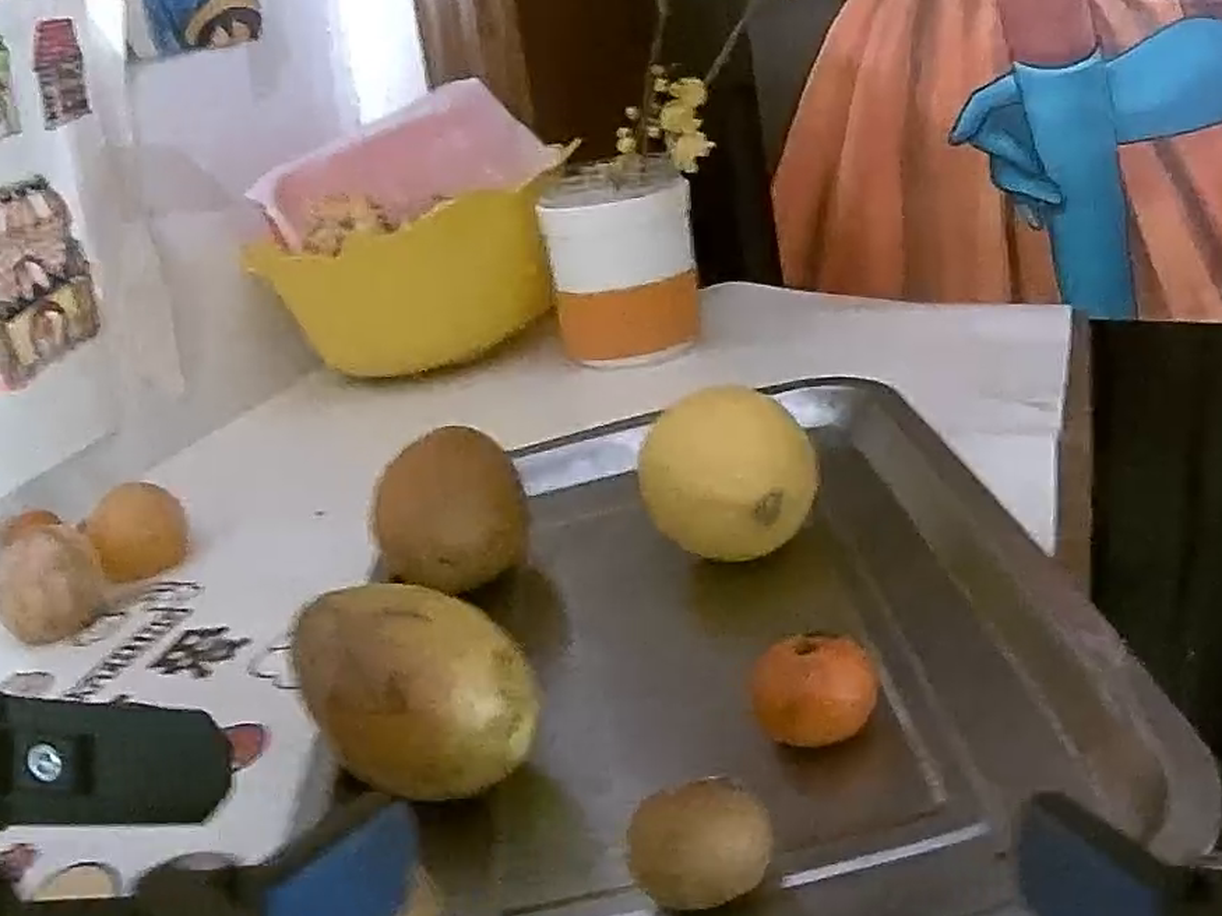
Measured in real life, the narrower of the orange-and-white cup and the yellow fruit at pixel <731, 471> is the yellow fruit.
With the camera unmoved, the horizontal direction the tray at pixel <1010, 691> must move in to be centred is left.
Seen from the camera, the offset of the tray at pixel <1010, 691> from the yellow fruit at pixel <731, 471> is 7 centimeters to the right, 6 centimeters down and 6 centimeters back.
